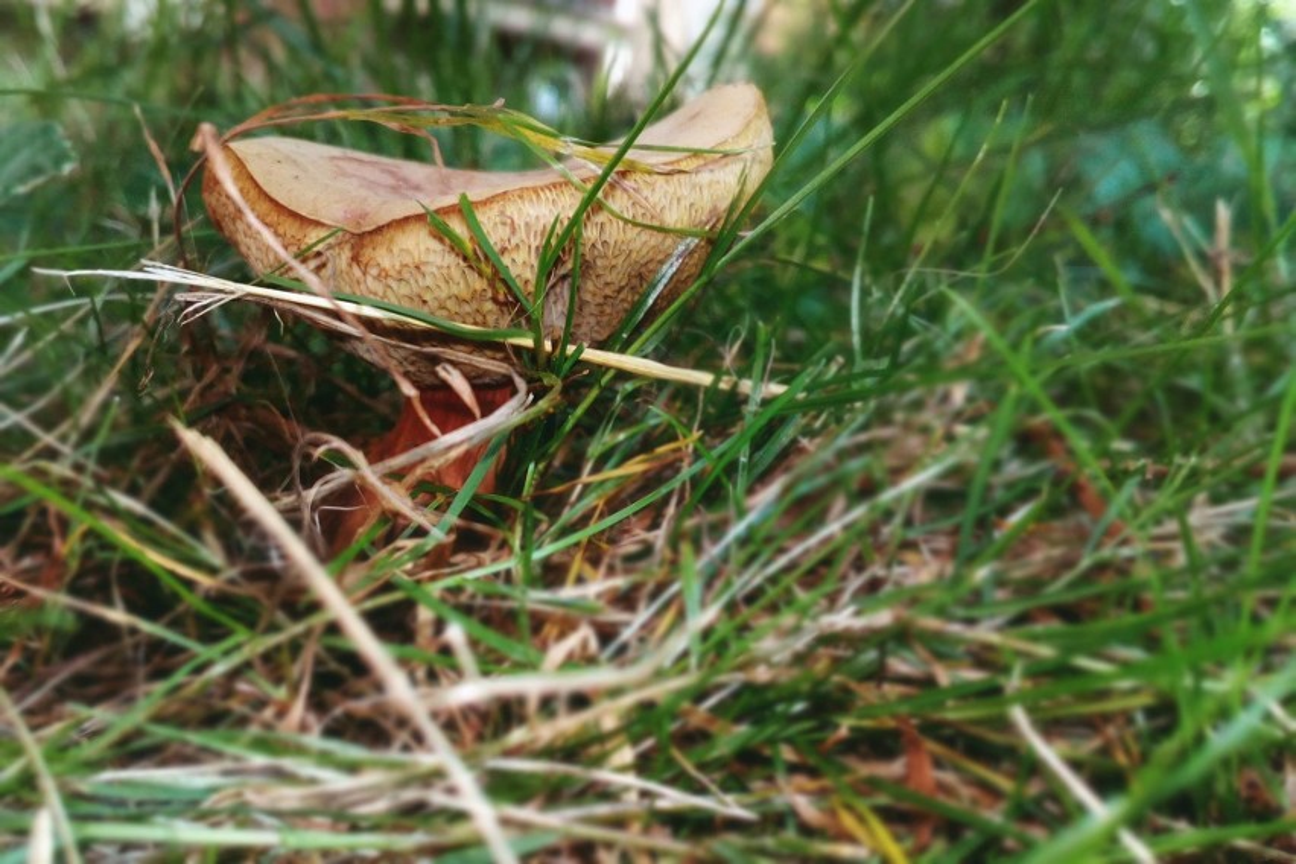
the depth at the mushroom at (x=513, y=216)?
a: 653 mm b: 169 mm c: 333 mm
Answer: b
